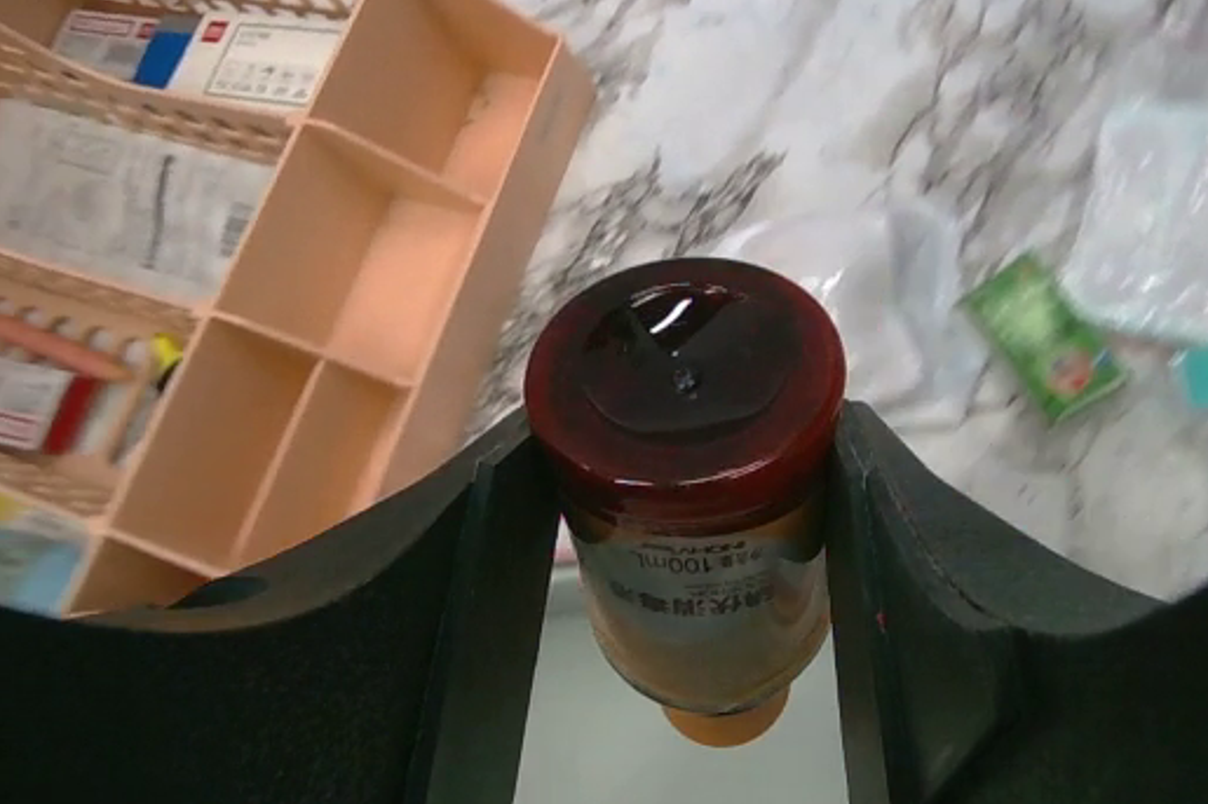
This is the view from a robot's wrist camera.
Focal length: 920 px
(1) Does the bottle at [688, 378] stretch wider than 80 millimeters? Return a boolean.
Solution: False
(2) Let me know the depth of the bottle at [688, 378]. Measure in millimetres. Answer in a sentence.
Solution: The picture puts the bottle at [688, 378] at a depth of 123 millimeters.
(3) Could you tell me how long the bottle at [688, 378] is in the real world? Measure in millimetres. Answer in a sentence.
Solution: Judging from the image, the bottle at [688, 378] is about 71 millimeters long.
